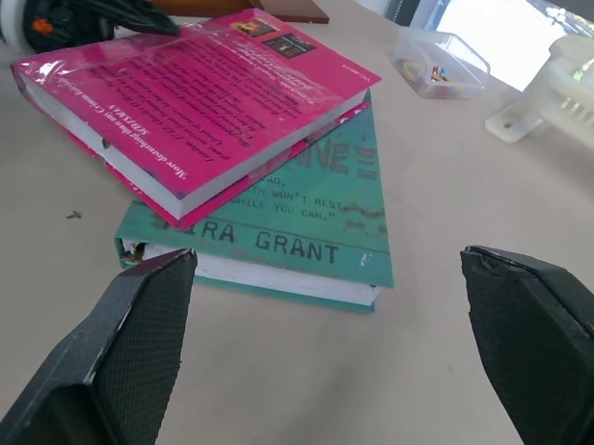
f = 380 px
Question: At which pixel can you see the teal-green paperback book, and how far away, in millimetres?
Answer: 309,222, 238 mm

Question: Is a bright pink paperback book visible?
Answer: Yes.

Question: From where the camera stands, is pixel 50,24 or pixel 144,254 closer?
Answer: pixel 144,254

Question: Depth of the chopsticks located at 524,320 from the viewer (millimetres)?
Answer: Not found.

